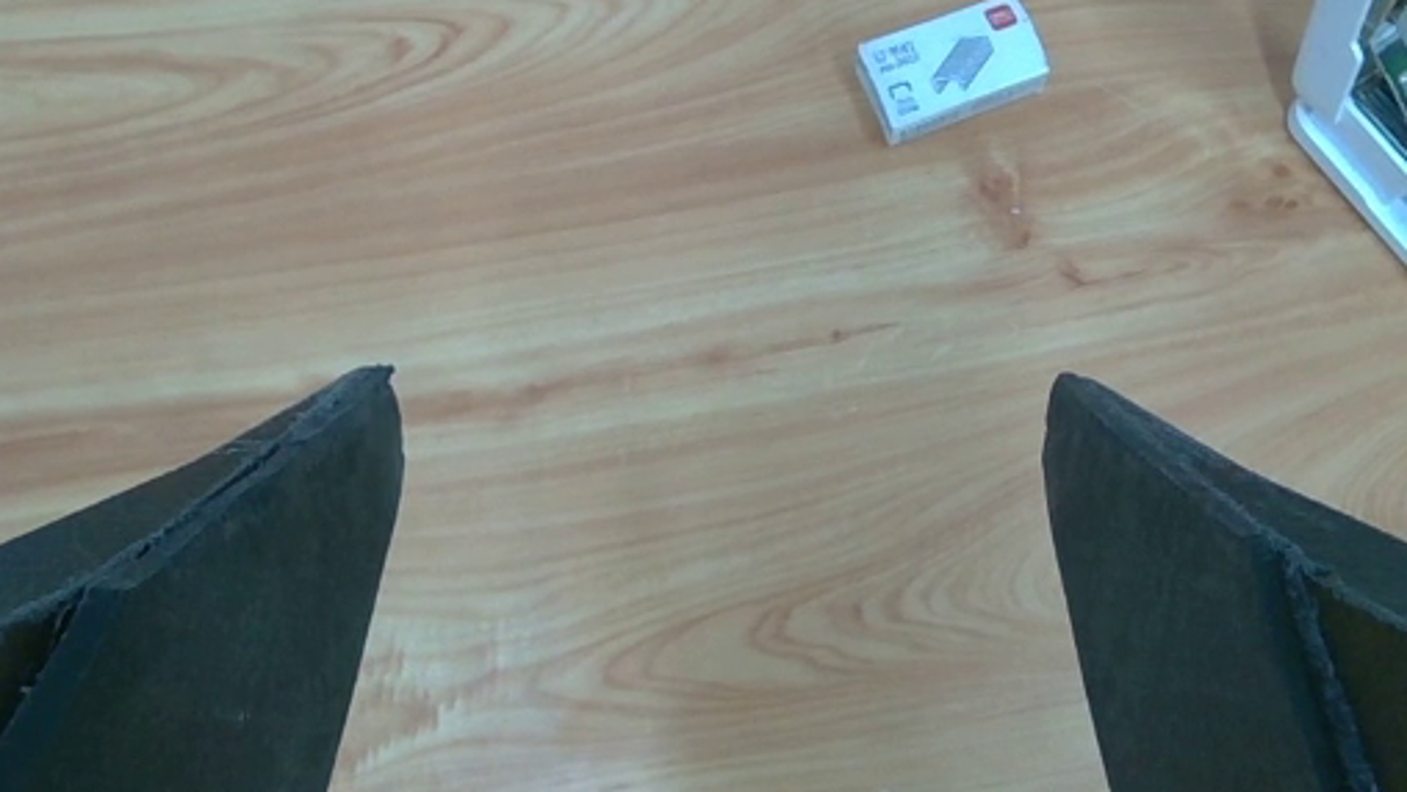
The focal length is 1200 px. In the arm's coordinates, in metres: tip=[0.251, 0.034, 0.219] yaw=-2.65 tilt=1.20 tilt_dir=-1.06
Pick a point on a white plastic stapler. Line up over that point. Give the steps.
White plastic stapler: at (1372, 134)
Going straight down, the gripper lands at: (743, 537)
Gap right in the image ≈ 0.189 m
Gap up in the image ≈ 0.118 m
Image right, in the arm's axes = (cos(yaw), sin(yaw)) = (cos(-2.65), sin(-2.65)) = (-0.882, -0.472)
Image up, in the arm's axes = (-sin(yaw), cos(yaw)) = (0.472, -0.882)
Move = gap right * image right + gap up * image up = 0.189 * (-0.882, -0.472) + 0.118 * (0.472, -0.882) = (-0.111, -0.193) m
Goal = tip + move = (0.251, 0.034) + (-0.111, -0.193) = (0.140, -0.159) m
Length of the move = sqrt((-0.111)^2 + (-0.193)^2) = 0.223 m
Lined up already (within 0.02 m)? 0.223 >= 0.02, so no
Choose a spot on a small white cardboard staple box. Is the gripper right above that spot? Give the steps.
Small white cardboard staple box: at (956, 65)
Going straight down, the gripper lands at: (743, 537)
Gap right in the image ≈ 0.066 m
Gap up in the image ≈ 0.143 m
Image right, in the arm's axes = (cos(yaw), sin(yaw)) = (cos(-2.65), sin(-2.65)) = (-0.882, -0.472)
Image up, in the arm's axes = (-sin(yaw), cos(yaw)) = (0.472, -0.882)
Move = gap right * image right + gap up * image up = 0.066 * (-0.882, -0.472) + 0.143 * (0.472, -0.882) = (0.009, -0.157) m
Goal = tip + move = (0.251, 0.034) + (0.009, -0.157) = (0.260, -0.123) m
Length of the move = sqrt(0.009^2 + (-0.157)^2) = 0.157 m
Lined up (within 0.02 m)? 0.157 >= 0.02, so no
